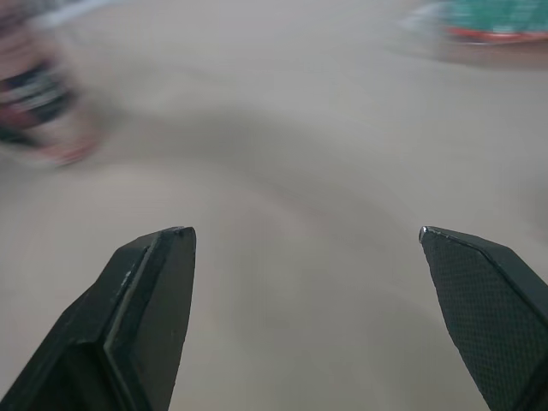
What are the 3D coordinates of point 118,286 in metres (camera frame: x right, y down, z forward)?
(-0.029, 0.015, 0.062)

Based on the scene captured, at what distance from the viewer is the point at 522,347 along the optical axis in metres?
0.060

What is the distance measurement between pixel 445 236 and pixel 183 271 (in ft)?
0.225

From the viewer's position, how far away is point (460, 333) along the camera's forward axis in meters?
0.080

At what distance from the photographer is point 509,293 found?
0.064 m

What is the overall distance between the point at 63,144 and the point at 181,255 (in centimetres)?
25.2

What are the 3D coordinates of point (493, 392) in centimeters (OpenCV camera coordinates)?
(4.4, 3.8, 6.7)

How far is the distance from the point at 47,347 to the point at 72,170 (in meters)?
0.247

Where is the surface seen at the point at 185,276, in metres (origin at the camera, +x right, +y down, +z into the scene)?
(-0.023, 0.018, 0.087)

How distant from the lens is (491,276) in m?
0.069

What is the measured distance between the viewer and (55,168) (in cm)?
27.1

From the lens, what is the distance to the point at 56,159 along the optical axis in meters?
0.276

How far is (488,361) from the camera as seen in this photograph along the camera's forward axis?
69mm

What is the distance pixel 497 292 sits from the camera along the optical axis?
67 millimetres

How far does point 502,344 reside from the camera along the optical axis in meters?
0.065
